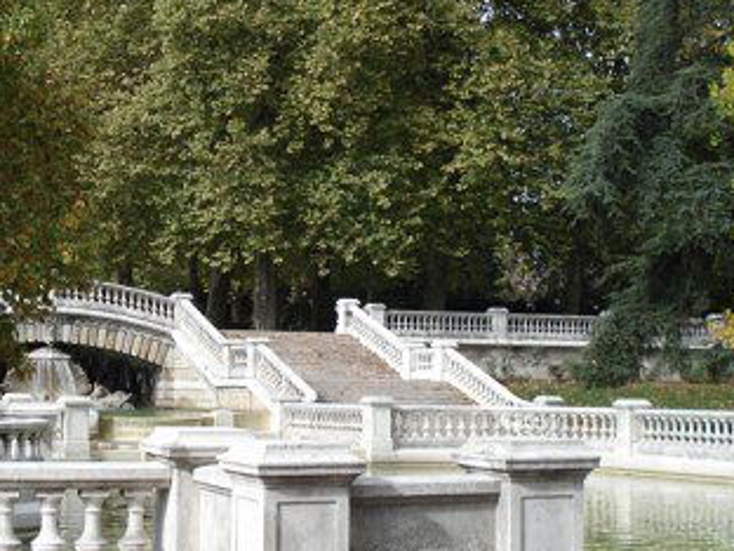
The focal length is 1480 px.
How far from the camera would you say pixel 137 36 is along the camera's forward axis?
41652 mm

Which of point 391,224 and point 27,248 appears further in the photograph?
point 391,224

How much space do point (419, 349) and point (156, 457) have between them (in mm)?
28569

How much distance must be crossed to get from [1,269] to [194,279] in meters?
31.7

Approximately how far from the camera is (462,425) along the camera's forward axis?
3043cm

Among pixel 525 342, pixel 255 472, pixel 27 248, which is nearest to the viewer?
pixel 255 472

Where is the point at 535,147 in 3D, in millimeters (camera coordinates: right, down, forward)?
(4570, -3497, 40596)

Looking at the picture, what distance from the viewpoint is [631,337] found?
119 ft

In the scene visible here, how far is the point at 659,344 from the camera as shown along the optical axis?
36.4 m

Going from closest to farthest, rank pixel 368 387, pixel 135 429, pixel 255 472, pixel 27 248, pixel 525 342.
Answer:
pixel 255 472
pixel 27 248
pixel 135 429
pixel 368 387
pixel 525 342

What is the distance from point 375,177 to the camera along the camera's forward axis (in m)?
38.5

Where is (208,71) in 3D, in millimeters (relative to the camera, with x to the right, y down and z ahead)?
(-4289, -5499, 39752)

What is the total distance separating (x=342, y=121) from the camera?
39.4 meters

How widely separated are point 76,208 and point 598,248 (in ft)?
87.2

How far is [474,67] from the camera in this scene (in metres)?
40.2

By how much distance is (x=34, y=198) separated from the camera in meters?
18.8

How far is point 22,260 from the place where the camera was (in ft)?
59.7

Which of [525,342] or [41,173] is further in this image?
[525,342]

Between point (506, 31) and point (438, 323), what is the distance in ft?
27.8

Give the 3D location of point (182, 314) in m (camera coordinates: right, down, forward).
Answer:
(-4.93, 1.04, 39.41)

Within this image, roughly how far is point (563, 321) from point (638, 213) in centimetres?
884

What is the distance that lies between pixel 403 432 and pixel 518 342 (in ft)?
44.6

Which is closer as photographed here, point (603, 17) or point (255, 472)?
point (255, 472)
